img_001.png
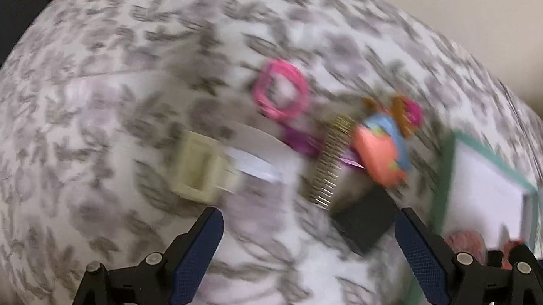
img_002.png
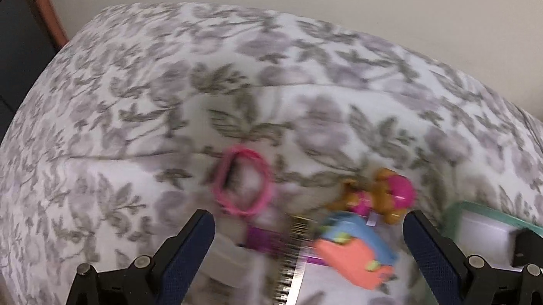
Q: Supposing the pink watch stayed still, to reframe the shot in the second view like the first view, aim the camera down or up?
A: down
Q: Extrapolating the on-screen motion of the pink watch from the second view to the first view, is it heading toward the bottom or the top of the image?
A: the top
